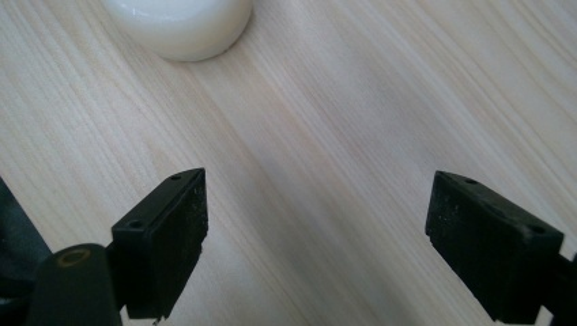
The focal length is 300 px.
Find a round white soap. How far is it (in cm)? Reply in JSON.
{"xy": [189, 30], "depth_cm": 12.0}
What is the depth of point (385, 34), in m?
0.155
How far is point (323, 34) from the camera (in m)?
0.155
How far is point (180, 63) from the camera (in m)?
0.153
